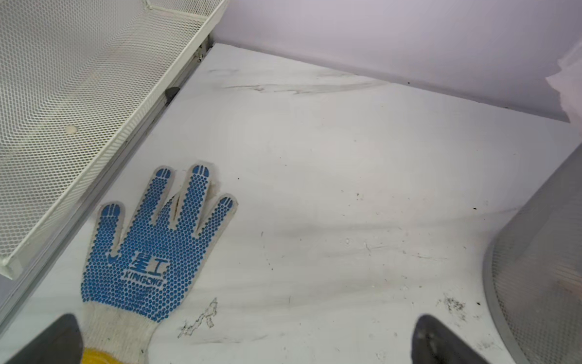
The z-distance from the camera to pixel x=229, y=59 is 55.4 centimeters.
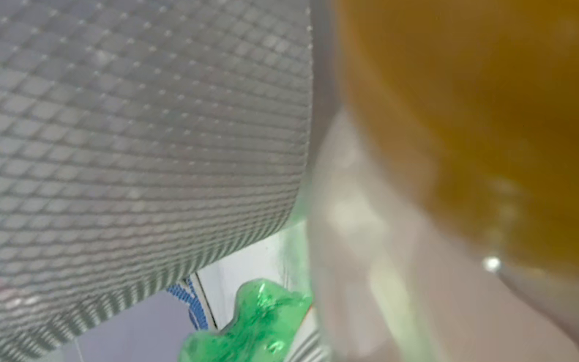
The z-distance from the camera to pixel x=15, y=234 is 10.9 centimeters.
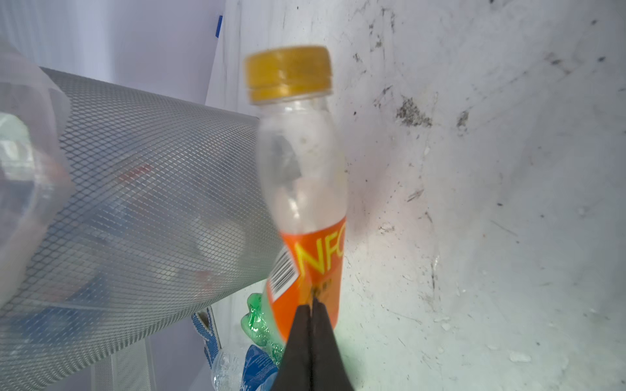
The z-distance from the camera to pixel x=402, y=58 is 16.1 centimeters.
